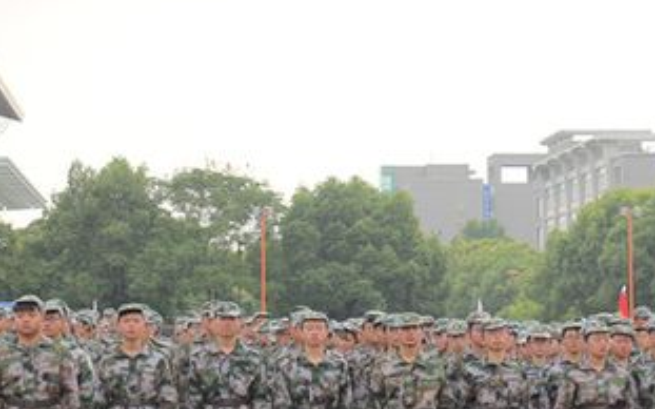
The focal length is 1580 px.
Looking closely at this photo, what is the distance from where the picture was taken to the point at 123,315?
1131cm

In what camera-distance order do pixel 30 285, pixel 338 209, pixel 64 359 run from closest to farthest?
pixel 64 359 → pixel 30 285 → pixel 338 209

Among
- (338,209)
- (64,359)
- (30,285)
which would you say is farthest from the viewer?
(338,209)

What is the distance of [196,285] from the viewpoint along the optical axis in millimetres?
52811

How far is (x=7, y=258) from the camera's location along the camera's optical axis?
53.3m

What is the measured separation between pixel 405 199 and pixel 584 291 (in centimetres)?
839

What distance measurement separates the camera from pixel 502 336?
470 inches

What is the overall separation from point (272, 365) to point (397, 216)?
52.2 metres

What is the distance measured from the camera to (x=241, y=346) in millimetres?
11604

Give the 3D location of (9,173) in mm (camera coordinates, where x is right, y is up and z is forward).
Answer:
(-14080, 1353, 69493)

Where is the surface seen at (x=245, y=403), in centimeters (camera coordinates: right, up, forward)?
(-60, -145, 1150)

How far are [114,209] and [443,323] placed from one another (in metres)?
40.1

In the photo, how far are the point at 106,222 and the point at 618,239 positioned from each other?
21.4m

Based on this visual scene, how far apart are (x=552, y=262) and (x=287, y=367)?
57.5 m

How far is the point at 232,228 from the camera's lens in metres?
57.6

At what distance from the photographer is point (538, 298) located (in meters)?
71.8

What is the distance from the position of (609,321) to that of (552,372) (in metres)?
0.88

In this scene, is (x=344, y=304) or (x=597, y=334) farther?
(x=344, y=304)

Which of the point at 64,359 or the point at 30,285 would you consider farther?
the point at 30,285

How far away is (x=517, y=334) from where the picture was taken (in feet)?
43.9

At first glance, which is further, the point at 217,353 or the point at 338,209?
the point at 338,209

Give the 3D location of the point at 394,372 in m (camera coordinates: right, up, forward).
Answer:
(0.49, -1.21, 11.46)

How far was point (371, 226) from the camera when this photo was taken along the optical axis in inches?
2465
